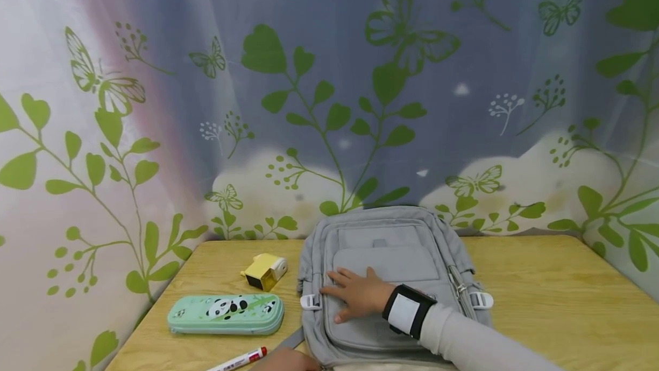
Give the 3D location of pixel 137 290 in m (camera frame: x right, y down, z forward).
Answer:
(-0.394, 0.238, 0.554)

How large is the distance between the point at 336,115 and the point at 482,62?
271 mm

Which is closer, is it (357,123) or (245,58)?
(245,58)

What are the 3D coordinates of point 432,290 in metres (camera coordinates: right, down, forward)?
(0.190, 0.214, 0.497)

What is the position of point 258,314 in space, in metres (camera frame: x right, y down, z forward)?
(-0.132, 0.267, 0.500)

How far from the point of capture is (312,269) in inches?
22.60

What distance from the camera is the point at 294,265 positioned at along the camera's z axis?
65.9 centimetres

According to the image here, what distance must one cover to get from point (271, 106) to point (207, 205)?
372 mm

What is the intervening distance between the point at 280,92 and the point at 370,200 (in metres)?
0.358

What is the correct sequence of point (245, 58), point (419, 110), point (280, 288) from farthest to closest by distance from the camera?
point (280, 288)
point (419, 110)
point (245, 58)

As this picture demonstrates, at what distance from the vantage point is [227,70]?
0.504 metres

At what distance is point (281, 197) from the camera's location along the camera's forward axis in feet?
2.178

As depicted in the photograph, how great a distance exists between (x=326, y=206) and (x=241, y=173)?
0.223 m

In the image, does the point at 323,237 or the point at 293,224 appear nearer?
the point at 323,237

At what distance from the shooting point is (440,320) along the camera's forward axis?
1.131ft

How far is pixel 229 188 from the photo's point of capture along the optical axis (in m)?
0.661

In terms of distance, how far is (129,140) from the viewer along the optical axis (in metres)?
0.575

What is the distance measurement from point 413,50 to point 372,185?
1.067ft

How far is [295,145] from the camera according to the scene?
574 millimetres

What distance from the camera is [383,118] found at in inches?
21.88

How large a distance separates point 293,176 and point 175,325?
0.392 metres

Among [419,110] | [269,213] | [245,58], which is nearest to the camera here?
[245,58]
